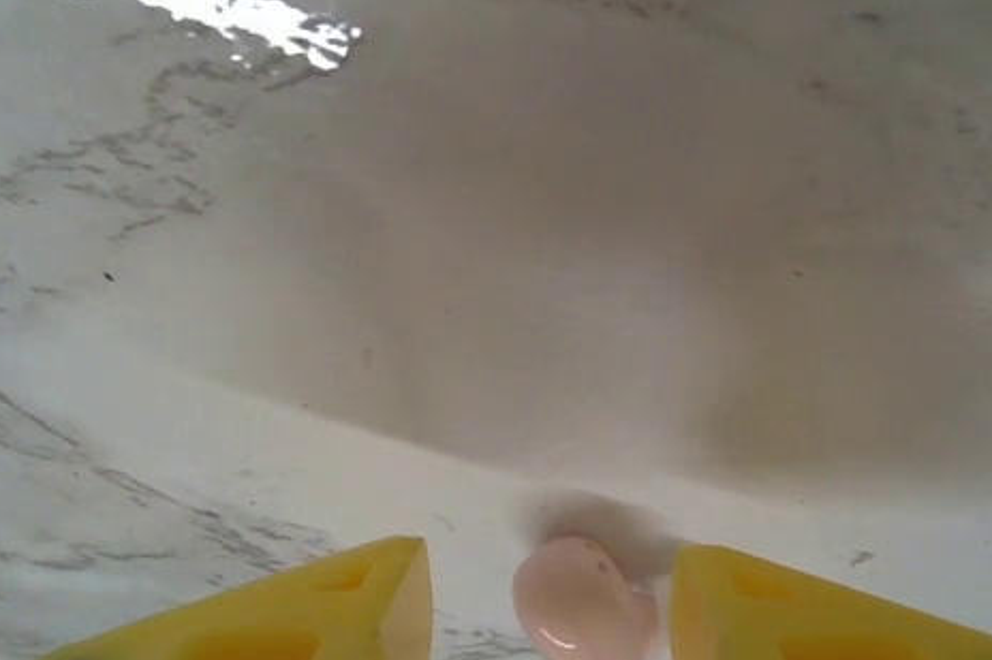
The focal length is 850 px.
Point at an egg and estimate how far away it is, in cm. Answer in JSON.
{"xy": [593, 624], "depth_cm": 10.4}
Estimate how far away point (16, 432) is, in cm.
10.9
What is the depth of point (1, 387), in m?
0.104
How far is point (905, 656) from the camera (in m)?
0.068
